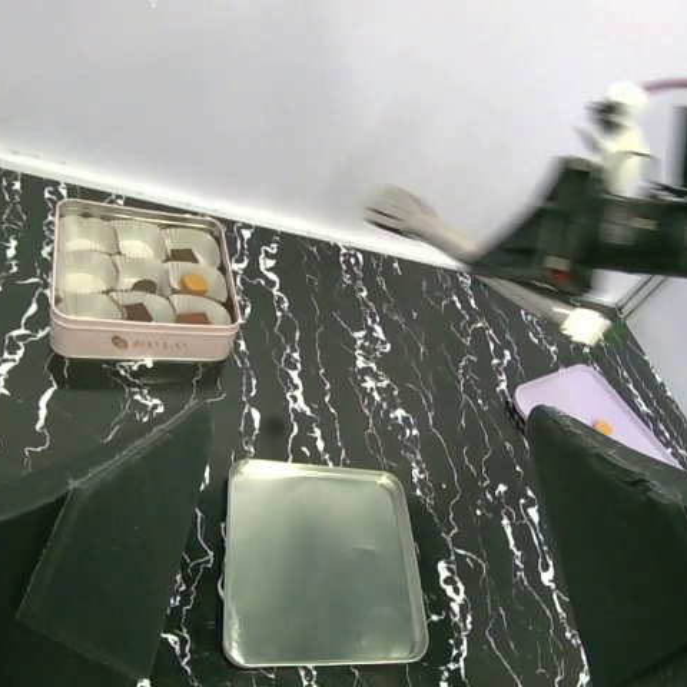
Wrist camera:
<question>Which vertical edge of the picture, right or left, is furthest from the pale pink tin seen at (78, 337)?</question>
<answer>right</answer>
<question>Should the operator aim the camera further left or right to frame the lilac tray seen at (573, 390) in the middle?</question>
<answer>right</answer>
